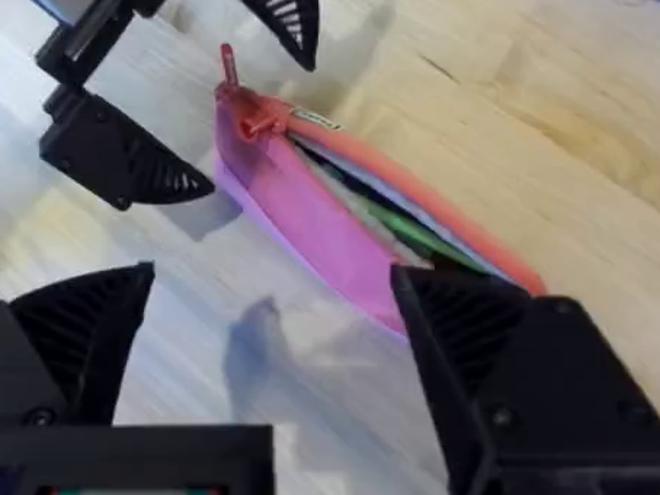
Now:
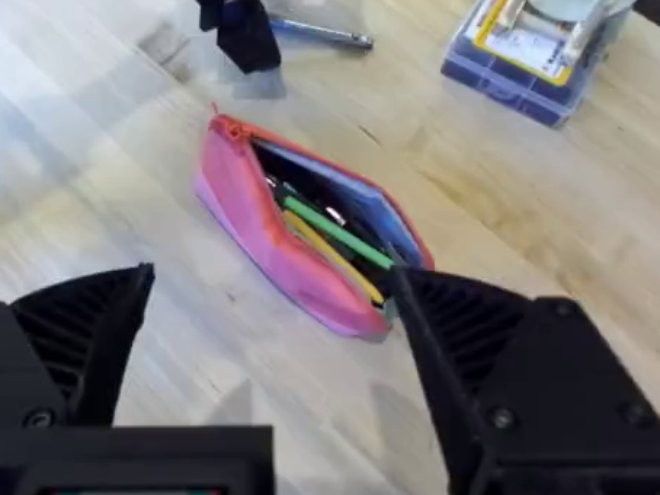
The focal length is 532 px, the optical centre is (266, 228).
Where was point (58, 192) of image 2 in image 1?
[50, 194]
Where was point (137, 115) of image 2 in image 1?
[132, 84]
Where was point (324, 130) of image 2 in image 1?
[376, 70]
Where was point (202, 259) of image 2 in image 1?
[234, 266]
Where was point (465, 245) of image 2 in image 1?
[587, 213]
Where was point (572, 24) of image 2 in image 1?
out of view
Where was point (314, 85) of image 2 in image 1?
[356, 5]
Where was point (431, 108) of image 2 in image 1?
[526, 15]
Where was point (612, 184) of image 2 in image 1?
out of view
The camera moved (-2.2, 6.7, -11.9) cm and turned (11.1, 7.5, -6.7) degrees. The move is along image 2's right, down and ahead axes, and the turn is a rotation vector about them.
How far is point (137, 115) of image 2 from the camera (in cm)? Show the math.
Match in image 1: (132, 84)
Lens distortion: small
Corrected for the turn = (132, 84) rotated by (-11.1, -7.5, 6.7) degrees = (73, 168)
Shift in x = 73 − 137 = -64 px
Pixels from centre = 73 − 266 = -193 px
Depth = (focal length × move right − pixels from centre × move ahead) ÷ shift = (532 × (-2.2) − (-193) × (-11.9)) ÷ (-64) = (-1170.4 − 2296.7) ÷ (-64) = -3467.1 ÷ (-64) = 54.2 cm
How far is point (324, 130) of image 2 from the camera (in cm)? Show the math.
Match in image 1: (376, 70)
Lens distortion: small
Corrected for the turn = (376, 70) rotated by (-11.1, -7.5, 6.7) degrees = (313, 188)
Shift in y = 188 − 130 = 58 px
Pixels from centre = 188 − 228 = -40 px
Depth = (focal length × move down − pixels from centre × move ahead) ÷ shift = (532 × 6.7 − (-40) × (-11.9)) ÷ 58 = (3564.4 − 476) ÷ 58 = 3088.4 ÷ 58 = 53.2 cm
